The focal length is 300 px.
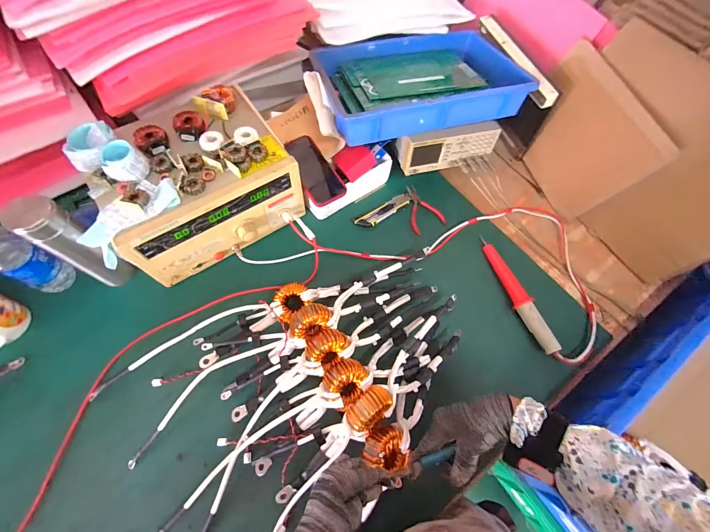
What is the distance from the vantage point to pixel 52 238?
1.488 feet

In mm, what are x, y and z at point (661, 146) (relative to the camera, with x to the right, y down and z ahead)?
(556, -218, 552)

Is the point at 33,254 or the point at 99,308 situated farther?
the point at 99,308

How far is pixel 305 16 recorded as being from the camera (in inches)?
24.95

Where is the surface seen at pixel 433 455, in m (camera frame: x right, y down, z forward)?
(0.097, 0.233, 0.373)

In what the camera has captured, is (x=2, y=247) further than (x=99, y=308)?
No

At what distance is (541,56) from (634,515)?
0.867 meters

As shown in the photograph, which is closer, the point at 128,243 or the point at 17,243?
the point at 128,243

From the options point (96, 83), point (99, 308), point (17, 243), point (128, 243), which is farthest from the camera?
point (99, 308)

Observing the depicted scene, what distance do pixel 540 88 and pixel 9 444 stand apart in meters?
1.169

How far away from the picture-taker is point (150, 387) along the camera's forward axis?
1.680 feet

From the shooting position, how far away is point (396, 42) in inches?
28.06

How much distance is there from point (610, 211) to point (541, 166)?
0.631 ft

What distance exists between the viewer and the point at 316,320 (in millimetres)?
503

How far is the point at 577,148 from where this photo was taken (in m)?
0.686

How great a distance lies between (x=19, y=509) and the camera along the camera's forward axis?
483mm

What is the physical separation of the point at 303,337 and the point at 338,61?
0.621 meters

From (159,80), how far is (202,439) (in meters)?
0.627

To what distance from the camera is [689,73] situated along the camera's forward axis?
1.804ft

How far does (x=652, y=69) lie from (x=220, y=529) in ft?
3.609

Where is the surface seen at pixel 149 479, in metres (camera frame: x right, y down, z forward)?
(-0.316, 0.328, 0.466)

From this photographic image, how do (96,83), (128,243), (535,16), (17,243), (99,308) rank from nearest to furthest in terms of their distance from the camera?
(128,243) → (17,243) → (96,83) → (99,308) → (535,16)

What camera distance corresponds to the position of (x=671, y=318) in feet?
1.972
